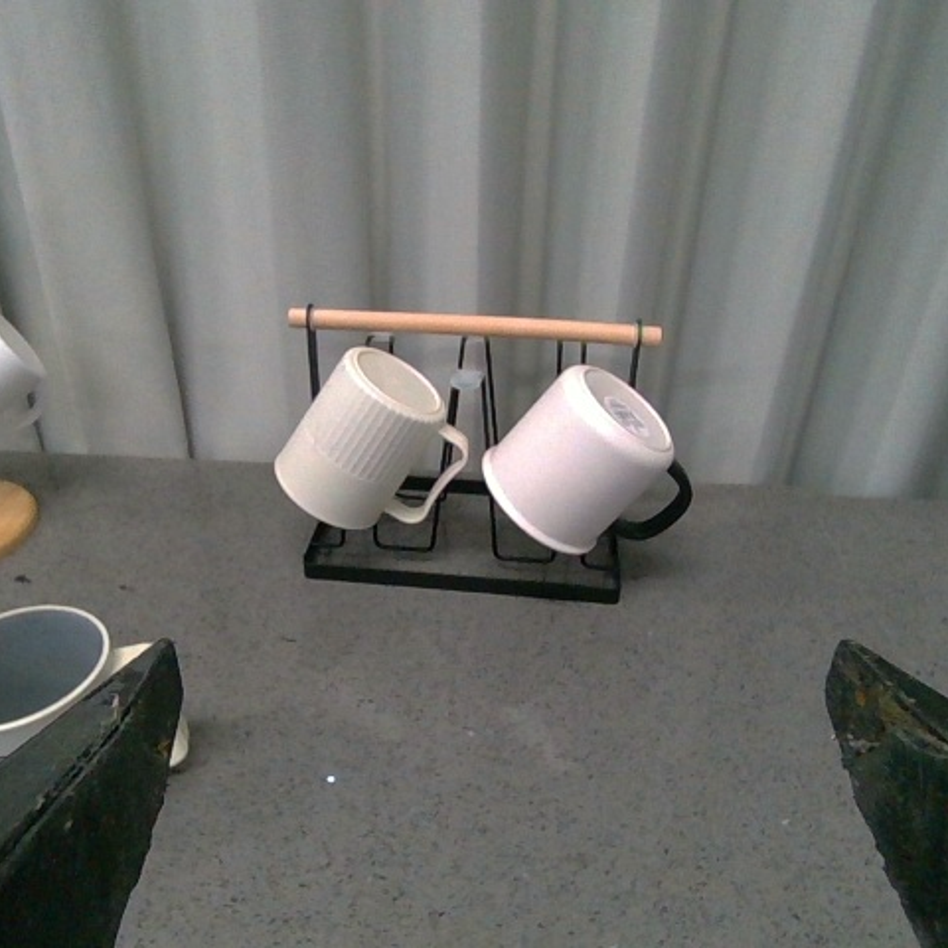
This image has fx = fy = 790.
<question>the ribbed mug at x=366, y=445 less than 6 inches from the end effector fingertips</question>
<answer>No.</answer>
<question>Determine if the end effector, advanced 6.7 inches along its pointing direction, would still be short of the smooth white mug at x=581, y=465.</question>
<answer>Yes.</answer>
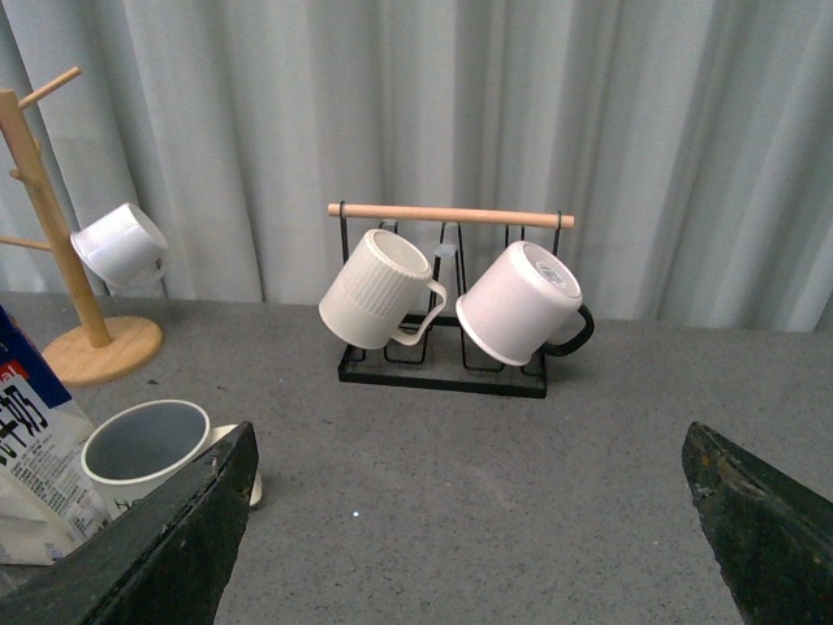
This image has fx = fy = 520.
<question>the cup at x=143, y=449 less than 30 inches from the end effector fingertips</question>
<answer>Yes.</answer>
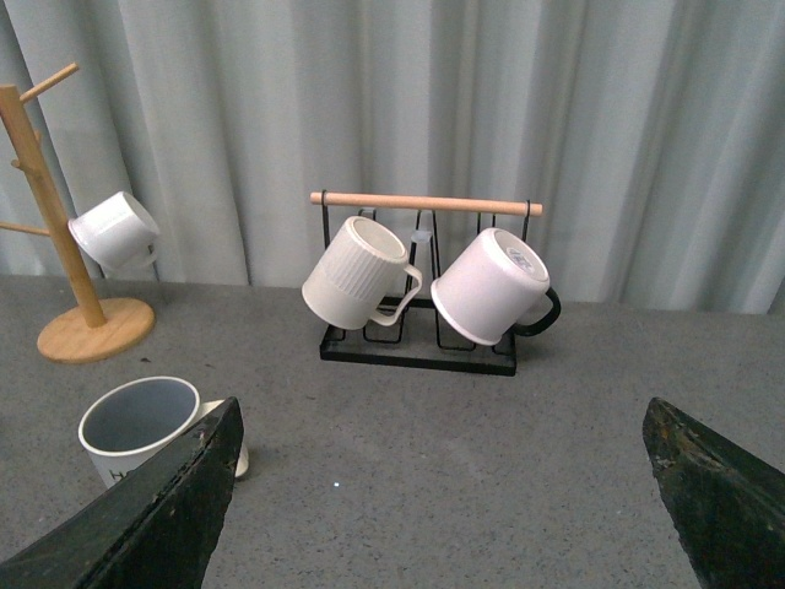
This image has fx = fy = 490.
<question>the cup at x=142, y=422 less than 20 inches from the end effector fingertips</question>
<answer>Yes.</answer>
